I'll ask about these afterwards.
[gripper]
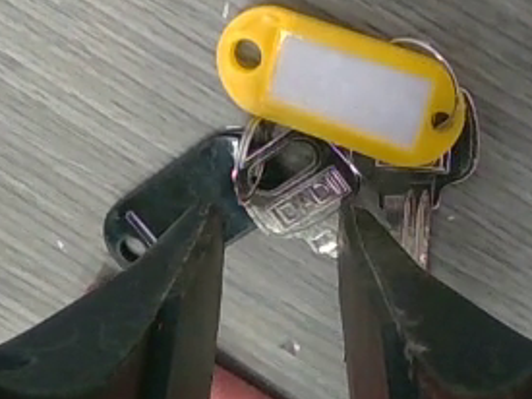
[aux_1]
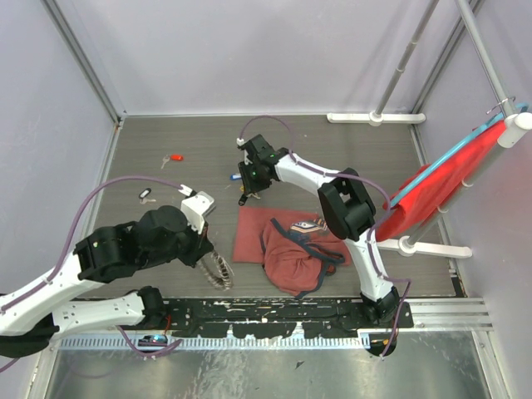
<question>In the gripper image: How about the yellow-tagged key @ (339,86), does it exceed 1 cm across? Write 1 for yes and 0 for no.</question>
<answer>1</answer>
